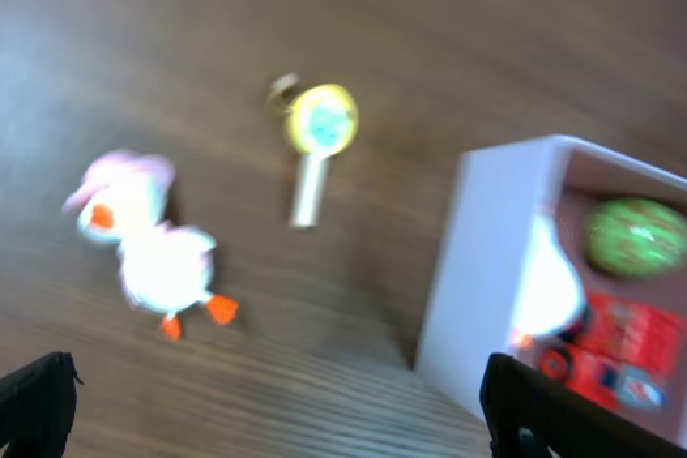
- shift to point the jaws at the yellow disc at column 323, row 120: 29 millimeters right; 5 millimeters up
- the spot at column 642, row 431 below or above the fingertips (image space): below
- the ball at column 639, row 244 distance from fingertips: 367 millimeters
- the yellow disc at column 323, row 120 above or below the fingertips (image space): above
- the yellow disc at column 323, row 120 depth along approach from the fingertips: 235 millimeters
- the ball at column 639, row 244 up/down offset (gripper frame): 87 millimeters down
